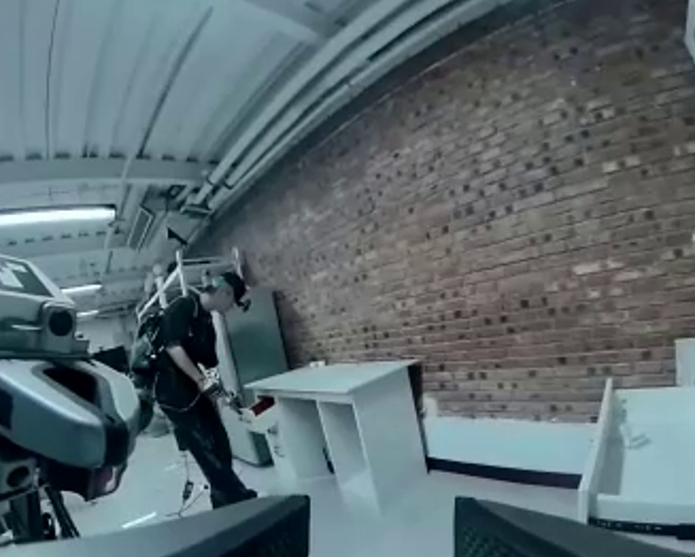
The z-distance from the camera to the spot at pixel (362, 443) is 1.48 metres.
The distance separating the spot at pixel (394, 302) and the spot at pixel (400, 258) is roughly 0.29 metres.
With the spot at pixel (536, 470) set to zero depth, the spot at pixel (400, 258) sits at 0.67 metres.
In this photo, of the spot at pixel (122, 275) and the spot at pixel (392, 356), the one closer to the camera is the spot at pixel (392, 356).
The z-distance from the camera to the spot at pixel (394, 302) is 2.04 metres.
